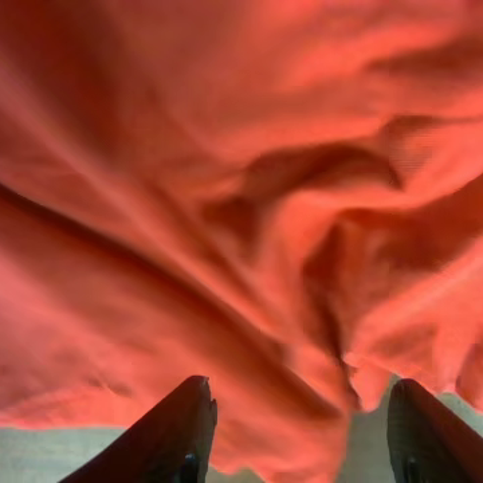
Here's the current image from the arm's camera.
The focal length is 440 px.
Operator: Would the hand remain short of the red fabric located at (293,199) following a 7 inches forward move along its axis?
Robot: no
